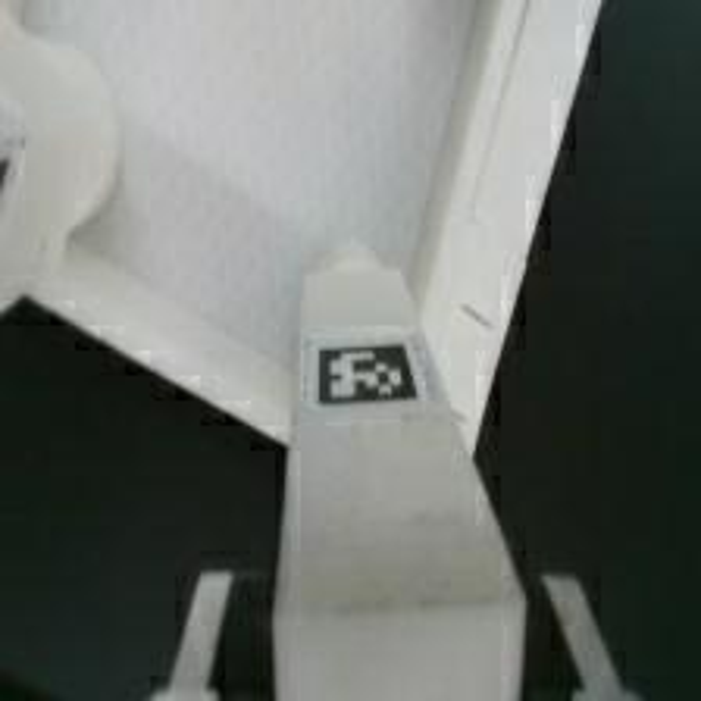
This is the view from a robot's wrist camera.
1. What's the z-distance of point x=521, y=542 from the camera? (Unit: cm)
Approximately 21.0 cm.
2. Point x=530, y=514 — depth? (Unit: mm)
Approximately 208 mm.
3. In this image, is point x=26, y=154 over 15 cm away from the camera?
No.
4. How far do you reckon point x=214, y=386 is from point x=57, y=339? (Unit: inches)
Approximately 2.7 in.
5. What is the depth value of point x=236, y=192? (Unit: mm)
Approximately 179 mm.
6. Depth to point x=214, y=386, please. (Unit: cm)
Approximately 16.1 cm.
